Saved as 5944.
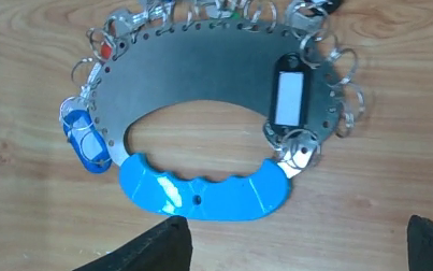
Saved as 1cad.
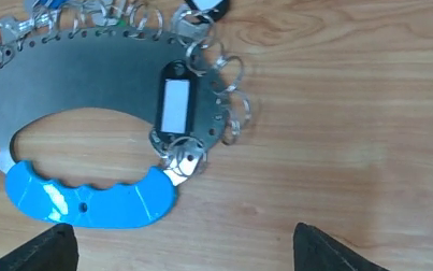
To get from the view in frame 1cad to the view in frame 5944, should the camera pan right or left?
left
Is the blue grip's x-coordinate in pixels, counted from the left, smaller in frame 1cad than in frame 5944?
yes
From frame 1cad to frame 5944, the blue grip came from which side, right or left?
left
